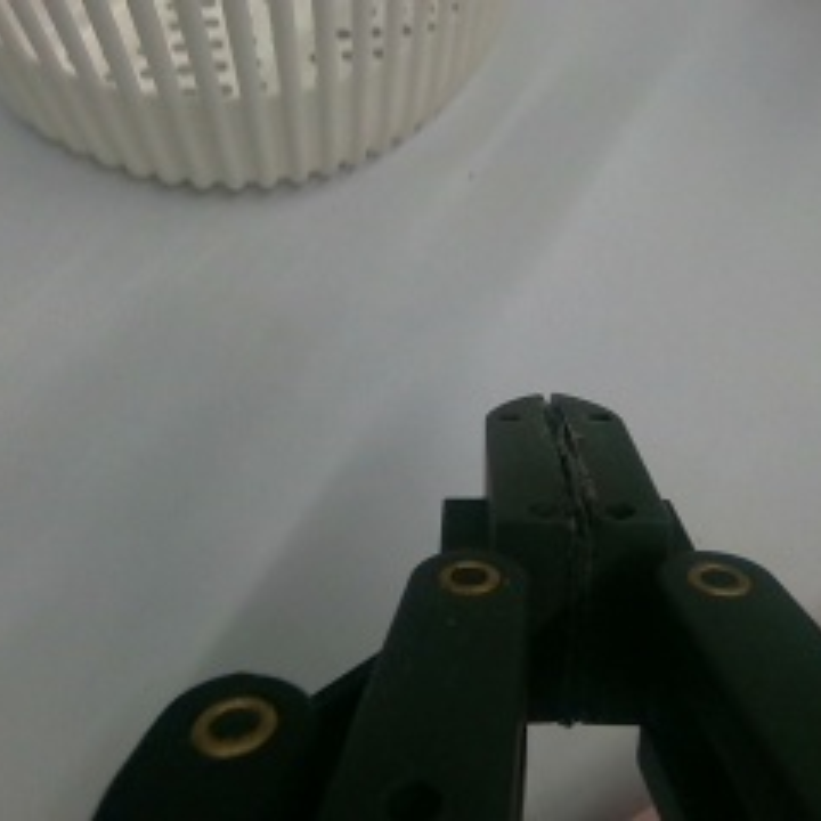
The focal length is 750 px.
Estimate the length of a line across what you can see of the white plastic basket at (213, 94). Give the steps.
True size ≈ 10.3 cm
Edge pixels: (1, 94), (453, 94)
Size in the image = 453 − 1 = 452 px
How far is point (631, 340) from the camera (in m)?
0.177
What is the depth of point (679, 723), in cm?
6.9
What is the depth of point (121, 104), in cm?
15.0
